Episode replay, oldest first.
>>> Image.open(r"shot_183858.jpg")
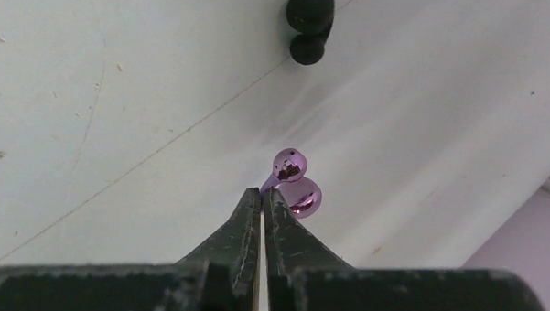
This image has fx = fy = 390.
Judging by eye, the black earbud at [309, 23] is 13 centimeters from the camera.
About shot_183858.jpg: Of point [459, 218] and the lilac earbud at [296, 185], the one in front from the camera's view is the lilac earbud at [296, 185].
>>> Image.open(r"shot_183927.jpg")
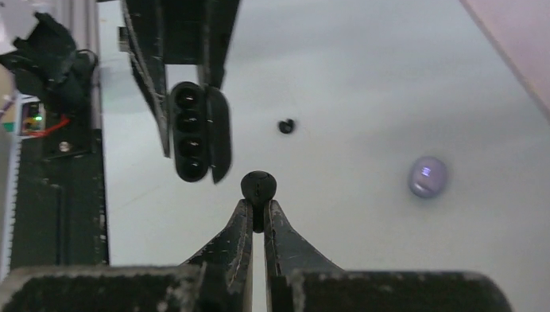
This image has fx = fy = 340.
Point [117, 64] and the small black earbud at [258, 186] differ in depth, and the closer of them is the small black earbud at [258, 186].
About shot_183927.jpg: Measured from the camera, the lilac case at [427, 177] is 49 centimeters away.
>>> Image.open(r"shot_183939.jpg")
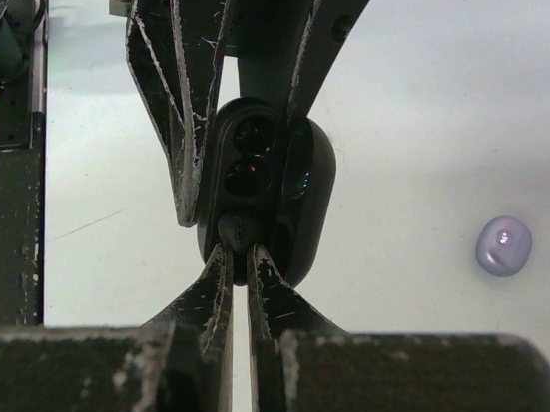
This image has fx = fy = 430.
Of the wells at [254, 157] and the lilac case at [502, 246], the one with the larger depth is the lilac case.
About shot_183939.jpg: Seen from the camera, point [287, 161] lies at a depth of 14 centimeters.
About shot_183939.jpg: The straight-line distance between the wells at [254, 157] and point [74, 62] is 41 centimeters.
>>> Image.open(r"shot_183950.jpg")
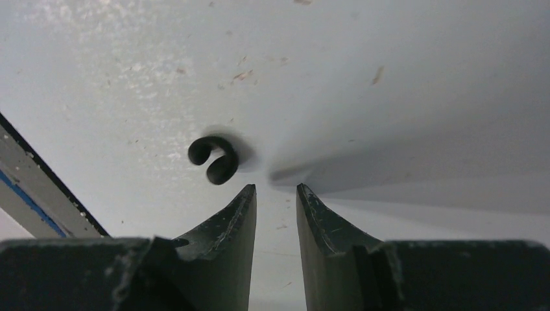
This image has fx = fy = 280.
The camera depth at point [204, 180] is 17 centimeters.
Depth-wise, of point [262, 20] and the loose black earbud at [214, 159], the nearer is point [262, 20].
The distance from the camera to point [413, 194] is 13 centimeters.
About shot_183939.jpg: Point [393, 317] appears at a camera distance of 42 centimeters.
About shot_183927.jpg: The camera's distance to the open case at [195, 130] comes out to 22 centimeters.
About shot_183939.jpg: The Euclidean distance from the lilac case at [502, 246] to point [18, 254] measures 47 centimeters.
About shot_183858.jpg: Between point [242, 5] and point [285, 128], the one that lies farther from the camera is point [285, 128].
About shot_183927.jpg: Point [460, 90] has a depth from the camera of 60 centimeters.
